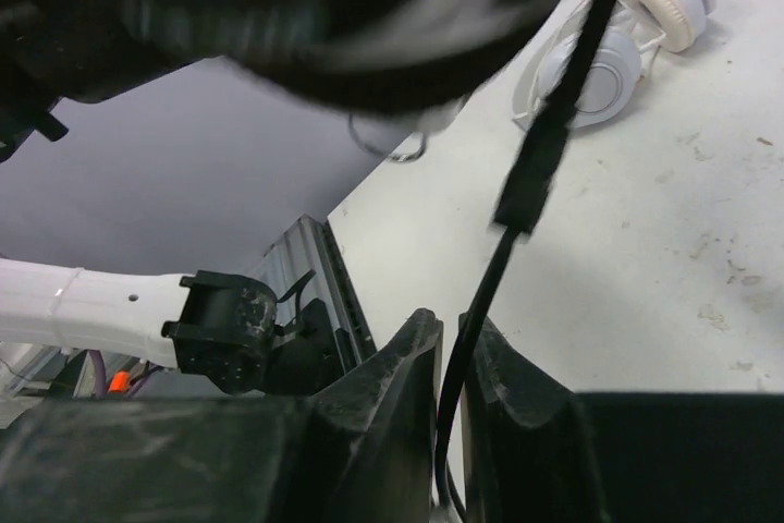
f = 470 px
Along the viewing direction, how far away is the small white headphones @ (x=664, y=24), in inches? 15.5 inches
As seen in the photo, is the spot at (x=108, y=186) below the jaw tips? no
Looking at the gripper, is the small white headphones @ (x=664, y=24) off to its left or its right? right
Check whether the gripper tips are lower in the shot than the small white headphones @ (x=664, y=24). yes
